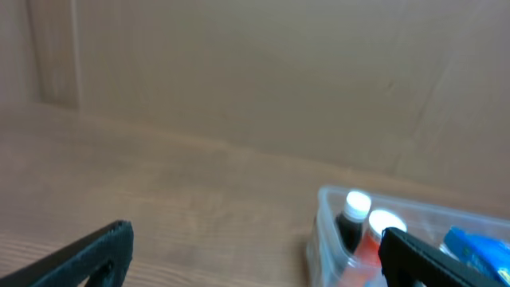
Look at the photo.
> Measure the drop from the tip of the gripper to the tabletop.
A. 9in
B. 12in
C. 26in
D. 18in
A
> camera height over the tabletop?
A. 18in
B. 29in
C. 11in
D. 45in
C
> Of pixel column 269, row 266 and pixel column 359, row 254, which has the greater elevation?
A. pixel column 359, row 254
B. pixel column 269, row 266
A
